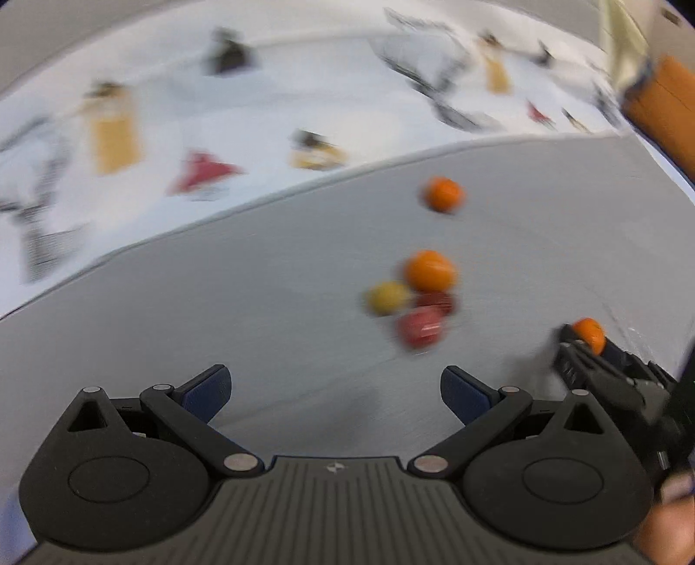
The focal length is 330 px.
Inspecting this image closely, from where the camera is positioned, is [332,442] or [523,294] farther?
[523,294]

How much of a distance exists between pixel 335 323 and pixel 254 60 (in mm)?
337

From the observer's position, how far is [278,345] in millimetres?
237

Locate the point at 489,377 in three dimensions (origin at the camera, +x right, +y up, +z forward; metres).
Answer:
(0.113, -0.066, 0.218)

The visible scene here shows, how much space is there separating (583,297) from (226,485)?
13.35 inches

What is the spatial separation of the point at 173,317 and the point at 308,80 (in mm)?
335

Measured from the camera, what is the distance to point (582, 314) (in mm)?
246

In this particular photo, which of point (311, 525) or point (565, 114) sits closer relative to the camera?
point (311, 525)

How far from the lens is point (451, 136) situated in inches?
15.99

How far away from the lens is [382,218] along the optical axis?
1.023 ft

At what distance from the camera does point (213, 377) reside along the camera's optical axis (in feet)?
0.40

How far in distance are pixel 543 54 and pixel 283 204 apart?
2.113 ft

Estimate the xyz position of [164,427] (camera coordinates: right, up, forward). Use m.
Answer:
(-0.045, -0.036, 0.070)

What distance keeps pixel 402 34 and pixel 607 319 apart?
0.46m

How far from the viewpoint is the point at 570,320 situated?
0.24 meters

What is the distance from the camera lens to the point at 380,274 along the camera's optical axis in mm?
273

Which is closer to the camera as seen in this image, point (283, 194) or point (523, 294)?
point (523, 294)

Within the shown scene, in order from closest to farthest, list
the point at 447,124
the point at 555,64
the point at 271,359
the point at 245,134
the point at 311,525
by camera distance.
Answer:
the point at 311,525 < the point at 271,359 < the point at 245,134 < the point at 447,124 < the point at 555,64

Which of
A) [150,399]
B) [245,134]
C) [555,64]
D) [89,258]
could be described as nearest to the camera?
[150,399]

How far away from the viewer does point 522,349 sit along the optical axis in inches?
9.04

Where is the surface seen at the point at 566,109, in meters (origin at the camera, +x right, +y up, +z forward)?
(0.529, 0.419, 0.520)

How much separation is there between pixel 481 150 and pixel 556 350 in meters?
0.30

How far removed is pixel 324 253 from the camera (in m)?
0.29
